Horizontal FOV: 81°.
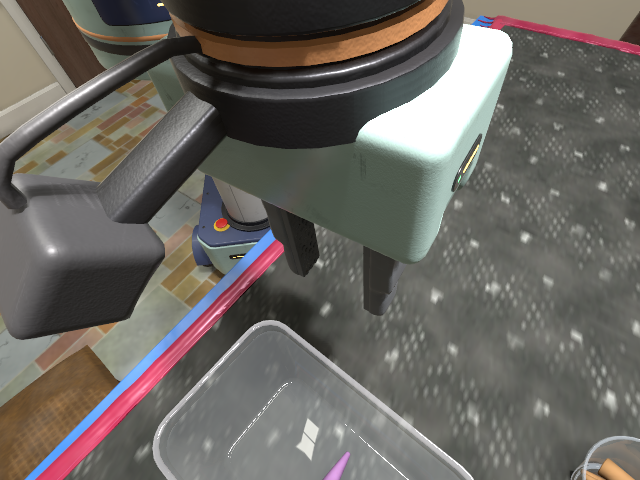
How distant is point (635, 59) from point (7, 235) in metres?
0.74

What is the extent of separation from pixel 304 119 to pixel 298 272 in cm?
13.3

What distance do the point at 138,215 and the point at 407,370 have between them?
293 millimetres

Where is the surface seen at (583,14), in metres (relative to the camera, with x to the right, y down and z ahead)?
(1.091, -0.934, 1.547)

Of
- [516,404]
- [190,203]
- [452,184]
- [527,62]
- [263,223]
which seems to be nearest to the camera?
[452,184]

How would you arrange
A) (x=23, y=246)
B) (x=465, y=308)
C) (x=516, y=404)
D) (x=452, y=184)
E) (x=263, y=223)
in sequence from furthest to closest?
1. (x=263, y=223)
2. (x=465, y=308)
3. (x=516, y=404)
4. (x=452, y=184)
5. (x=23, y=246)

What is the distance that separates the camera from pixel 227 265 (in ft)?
3.57

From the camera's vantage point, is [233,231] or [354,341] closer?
[354,341]

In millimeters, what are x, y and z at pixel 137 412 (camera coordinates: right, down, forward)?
(-157, 149, 322)

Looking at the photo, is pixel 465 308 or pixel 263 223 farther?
pixel 263 223

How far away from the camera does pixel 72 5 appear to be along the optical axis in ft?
1.73

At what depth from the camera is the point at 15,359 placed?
1.13 metres

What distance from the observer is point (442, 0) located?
0.07m

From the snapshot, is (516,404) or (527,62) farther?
(527,62)

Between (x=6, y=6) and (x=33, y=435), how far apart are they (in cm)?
188.4

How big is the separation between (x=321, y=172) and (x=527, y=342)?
31.1cm

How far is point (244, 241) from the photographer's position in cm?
100.8

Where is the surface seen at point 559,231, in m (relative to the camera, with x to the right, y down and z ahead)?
(0.247, -0.009, 0.386)

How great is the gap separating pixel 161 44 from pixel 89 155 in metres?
1.92

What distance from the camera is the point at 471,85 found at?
0.256 ft

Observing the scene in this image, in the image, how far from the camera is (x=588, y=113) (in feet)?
1.59

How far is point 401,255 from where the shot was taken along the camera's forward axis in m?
0.10

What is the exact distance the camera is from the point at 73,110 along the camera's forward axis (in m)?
0.06
